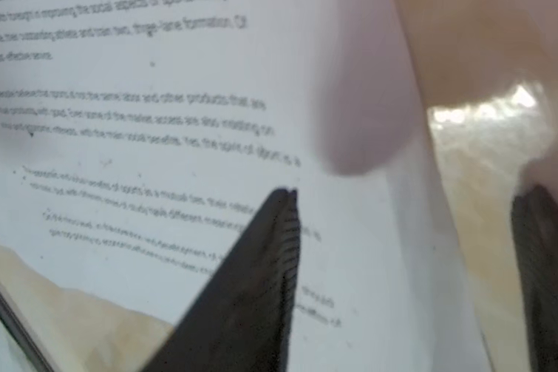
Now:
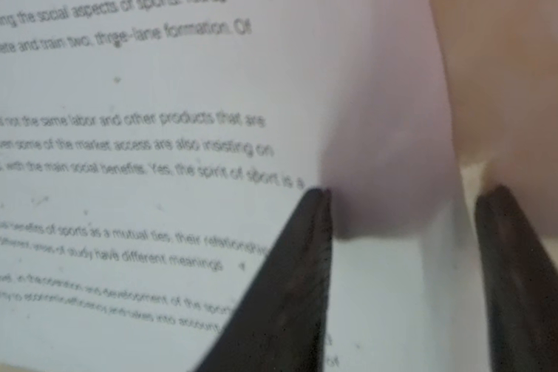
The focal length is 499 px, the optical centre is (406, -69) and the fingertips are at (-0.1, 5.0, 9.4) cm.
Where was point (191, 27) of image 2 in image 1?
[203, 21]
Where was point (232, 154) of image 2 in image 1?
[244, 132]
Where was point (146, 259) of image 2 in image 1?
[187, 219]
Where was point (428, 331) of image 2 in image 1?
[411, 309]
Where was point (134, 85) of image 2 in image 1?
[166, 69]
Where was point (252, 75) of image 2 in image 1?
[252, 64]
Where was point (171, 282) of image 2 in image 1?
[208, 239]
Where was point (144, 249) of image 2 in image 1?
[185, 210]
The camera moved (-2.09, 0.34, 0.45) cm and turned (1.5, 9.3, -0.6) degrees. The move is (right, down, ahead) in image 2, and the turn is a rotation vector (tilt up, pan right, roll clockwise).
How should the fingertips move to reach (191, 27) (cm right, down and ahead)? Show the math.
Match in image 1: (203, 21)
Lens distortion: small
Without the rotation = (203, 21) rotated by (-1.5, -9.3, 0.6) degrees = (98, 40)
Disparity in x = 98 − 191 = -93 px
Pixels from centre = 98 − 406 = -308 px
Depth = (focal length × move right − pixels from centre × move ahead) / disparity = (499 × (-2.09) − (-308) × 0.45) / (-93) = (-1042.91 − (-138.6)) / (-93) = -904.31 / (-93) = 9.7 cm
Right of the camera ≈ -4.2 cm
Down from the camera ≈ 1.7 cm
Offset = (right, down, depth) − fingertips = (-4.2, 1.7, 9.7) − (-0.1, 5.0, 9.4) = (-4.1, -3.3, 0.3) cm
Would the fingertips close on that exact spot? no
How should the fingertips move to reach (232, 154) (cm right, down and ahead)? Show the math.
Match in image 1: (244, 132)
Lens distortion: small
Without the rotation = (244, 132) rotated by (-1.5, -9.3, 0.6) degrees = (144, 160)
Disparity in x = 144 − 232 = -88 px
Pixels from centre = 144 − 406 = -262 px
Depth = (focal length × move right − pixels from centre × move ahead) / disparity = (499 × (-2.09) − (-262) × 0.45) / (-88) = (-1042.91 − (-117.9)) / (-88) = -925.01 / (-88) = 10.5 cm
Right of the camera ≈ -3.7 cm
Down from the camera ≈ 4.4 cm
Offset = (right, down, depth) − fingertips = (-3.7, 4.4, 10.5) − (-0.1, 5.0, 9.4) = (-3.6, -0.6, 1.1) cm
Would the fingertips close on that exact spot? maybe
